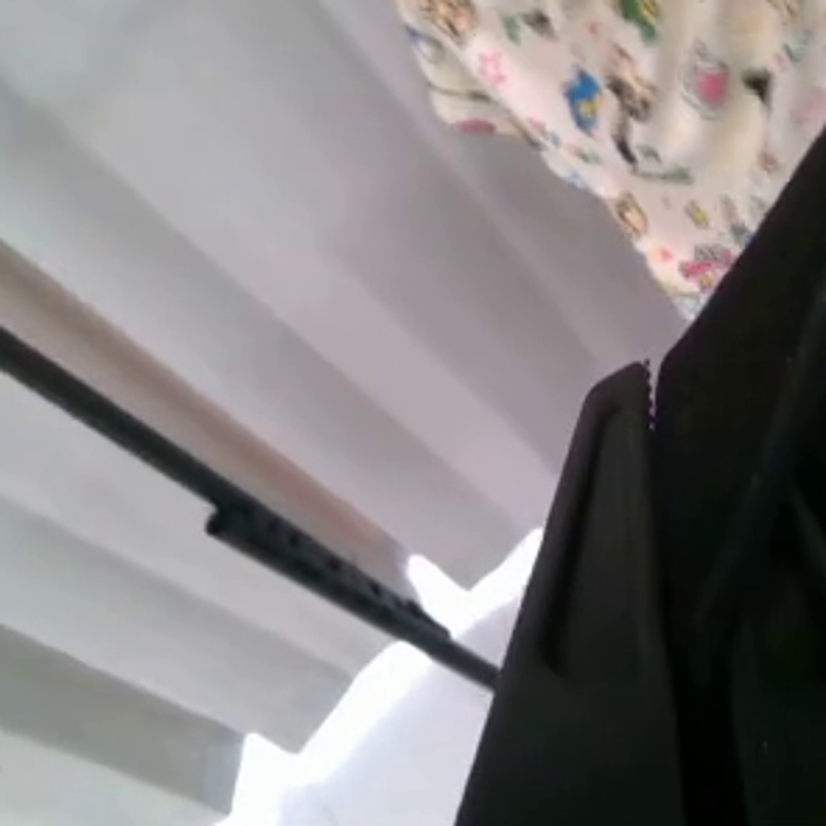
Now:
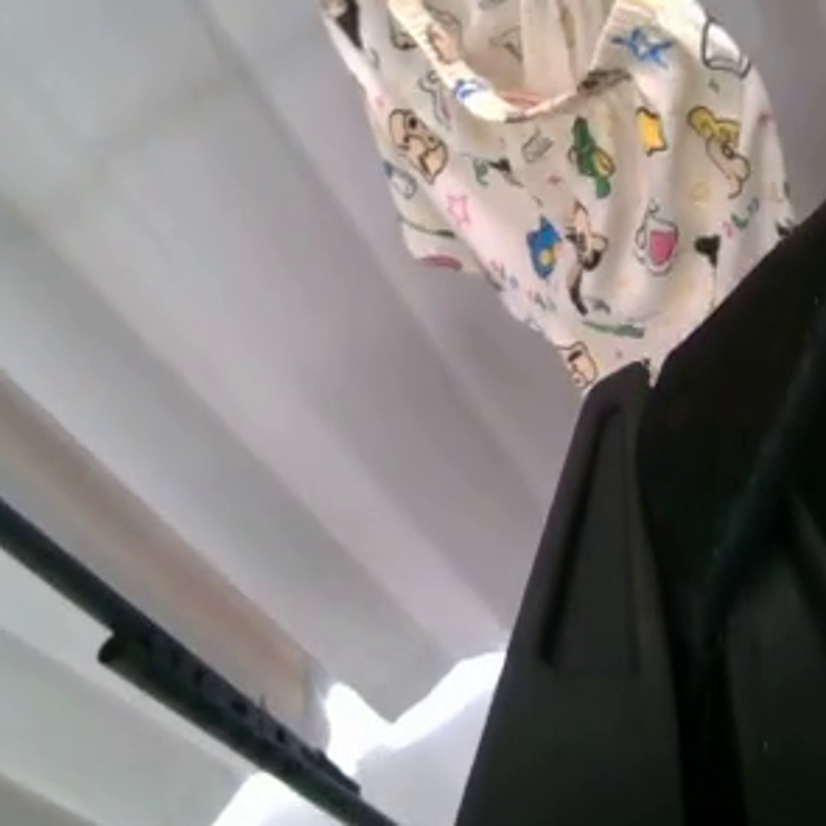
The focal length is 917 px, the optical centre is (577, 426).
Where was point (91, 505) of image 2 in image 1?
[163, 390]
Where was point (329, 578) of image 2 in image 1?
[394, 440]
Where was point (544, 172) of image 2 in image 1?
[583, 20]
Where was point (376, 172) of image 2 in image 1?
[400, 36]
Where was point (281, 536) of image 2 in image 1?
[345, 404]
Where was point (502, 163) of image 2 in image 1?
[537, 16]
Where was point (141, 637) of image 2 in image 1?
[240, 507]
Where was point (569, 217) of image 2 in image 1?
[611, 65]
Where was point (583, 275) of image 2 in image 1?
[631, 125]
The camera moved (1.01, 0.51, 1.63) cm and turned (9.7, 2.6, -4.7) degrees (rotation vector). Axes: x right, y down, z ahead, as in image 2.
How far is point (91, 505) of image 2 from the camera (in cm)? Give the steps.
Same point in image 1: (163, 390)
Lens distortion: small
Corrected for the turn = (163, 390) rotated by (-9.7, -2.6, 4.7) degrees = (108, 510)
Parallax in x = 108 - 91 = 17 px
Pixels from centre = 108 - 577 = -469 px
Depth = (focal length * move right - pixels from centre * move ahead) / parallax = (917 * 1.01 - (-469) * 1.63) / 17 = (926.17 - (-764.47)) / 17 = 1690.64 / 17 = 99.4 cm
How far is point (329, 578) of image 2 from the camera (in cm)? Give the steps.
Same point in image 1: (394, 440)
Lens distortion: small
Corrected for the turn = (394, 440) rotated by (-9.7, -2.6, 4.7) degrees = (340, 581)
Parallax in x = 340 - 329 = 11 px
Pixels from centre = 340 - 577 = -237 px
Depth = (focal length * move right - pixels from centre * move ahead) / parallax = (917 * 1.01 - (-237) * 1.63) / 11 = (926.17 - (-386.31)) / 11 = 1312.48 / 11 = 119.3 cm
